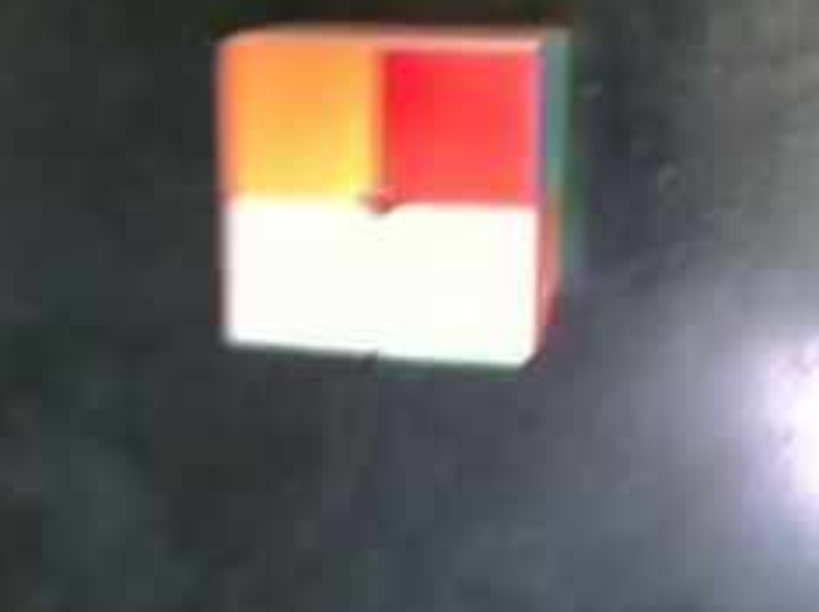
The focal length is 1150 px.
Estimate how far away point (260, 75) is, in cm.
18.3
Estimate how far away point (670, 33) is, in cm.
21.8
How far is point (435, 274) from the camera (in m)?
0.183
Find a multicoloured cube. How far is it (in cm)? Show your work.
Position in the image: (390, 127)
Edges: (387, 356), (393, 31)
Size in pixels = sqrt((393 - 387)^2 + (356 - 31)^2) = 325 px
Actual size: about 5.2 cm
Depth = focal length * actual size / size in pixels = 1150 * 5.2 / 325 = 18.4 cm
